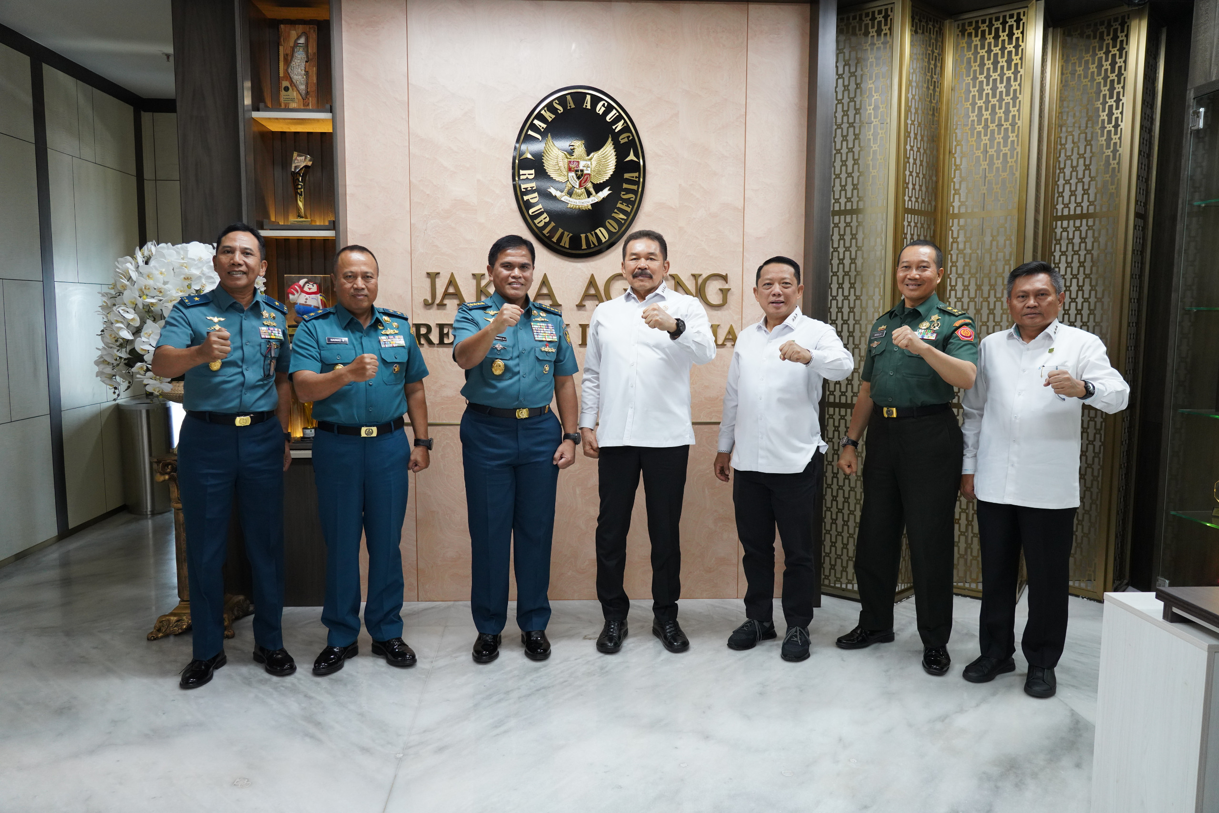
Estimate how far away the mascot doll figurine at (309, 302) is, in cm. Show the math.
Edge pixels: (299, 279), (316, 313)
True span ≈ 19.2 cm
Span in the image = √((316 - 299)² + (313 - 279)²) = 38 px
Focal length ≈ 780 px
Depth = focal length × true span / span in the image = 780 × 19.2 / 38 = 394.1 cm
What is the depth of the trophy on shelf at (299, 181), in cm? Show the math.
Edge pixels: (301, 152), (301, 223)
True span ≈ 36.0 cm
Span in the image = 223 - 152 = 71 px
Depth = focal length × true span / span in the image = 780 × 36.0 / 71 = 395.5 cm
